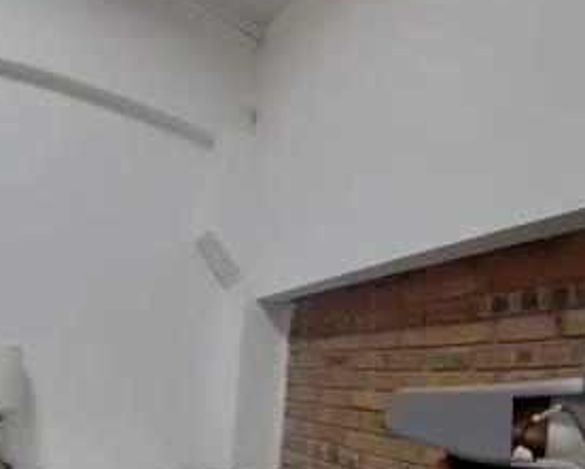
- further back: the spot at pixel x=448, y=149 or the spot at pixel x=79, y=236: The spot at pixel x=79, y=236
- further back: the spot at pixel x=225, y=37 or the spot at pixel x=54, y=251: The spot at pixel x=225, y=37
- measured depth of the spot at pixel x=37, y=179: 38.1 in
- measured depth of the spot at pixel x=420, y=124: 36.0 in
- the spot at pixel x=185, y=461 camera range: 37.0 in
